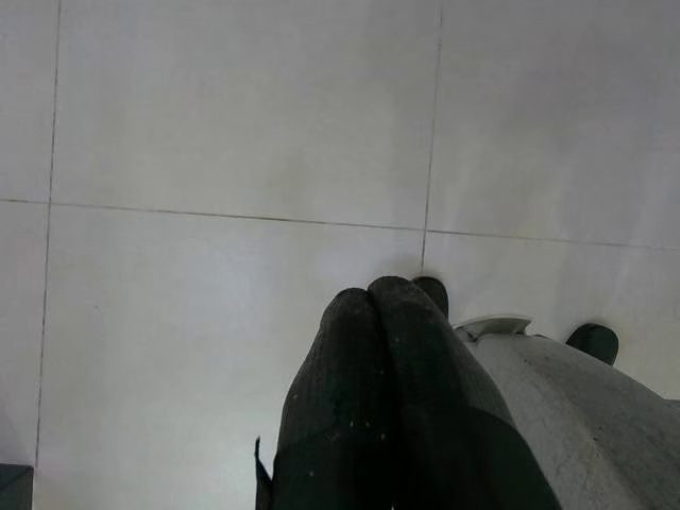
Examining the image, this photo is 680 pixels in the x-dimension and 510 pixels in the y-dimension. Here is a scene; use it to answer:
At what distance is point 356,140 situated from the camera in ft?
2.04

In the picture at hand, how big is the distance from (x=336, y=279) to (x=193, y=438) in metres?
0.32

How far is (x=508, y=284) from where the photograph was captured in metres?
0.64

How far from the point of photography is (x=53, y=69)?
2.091 ft

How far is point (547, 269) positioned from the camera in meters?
0.64

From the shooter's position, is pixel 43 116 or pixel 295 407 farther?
pixel 43 116

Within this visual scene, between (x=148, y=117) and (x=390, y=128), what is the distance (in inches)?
13.83

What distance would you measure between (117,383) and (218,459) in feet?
0.63

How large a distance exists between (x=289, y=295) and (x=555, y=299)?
0.39 metres

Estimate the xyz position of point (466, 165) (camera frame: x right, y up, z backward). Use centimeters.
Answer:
(18.2, 13.2, -62.7)

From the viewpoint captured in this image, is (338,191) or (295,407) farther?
(338,191)

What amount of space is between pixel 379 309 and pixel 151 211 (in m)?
0.63

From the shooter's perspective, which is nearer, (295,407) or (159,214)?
(295,407)

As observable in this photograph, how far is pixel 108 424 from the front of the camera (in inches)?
25.94

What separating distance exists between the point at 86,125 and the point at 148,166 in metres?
0.11

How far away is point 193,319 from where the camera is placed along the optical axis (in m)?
0.65

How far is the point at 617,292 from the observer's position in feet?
2.08

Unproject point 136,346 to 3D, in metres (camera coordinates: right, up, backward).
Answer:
(-0.308, -0.136, -0.651)

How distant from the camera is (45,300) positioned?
656mm

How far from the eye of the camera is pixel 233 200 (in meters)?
0.63

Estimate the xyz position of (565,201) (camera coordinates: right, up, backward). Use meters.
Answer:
(0.328, 0.080, -0.631)
